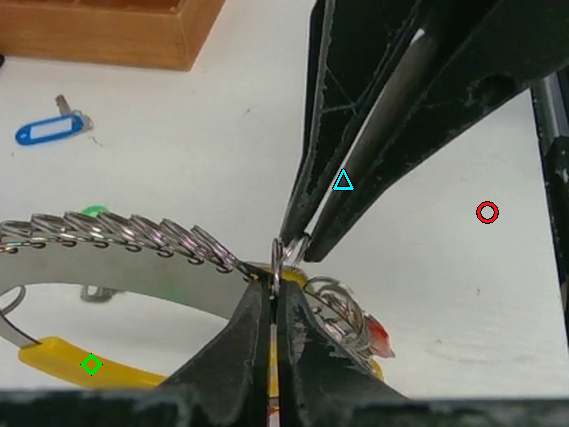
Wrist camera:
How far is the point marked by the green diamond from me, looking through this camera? About 193 millimeters.
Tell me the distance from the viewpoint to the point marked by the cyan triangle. About 139 millimeters.
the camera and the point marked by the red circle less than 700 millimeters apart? Yes.
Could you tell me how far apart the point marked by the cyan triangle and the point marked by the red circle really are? About 217 millimeters.
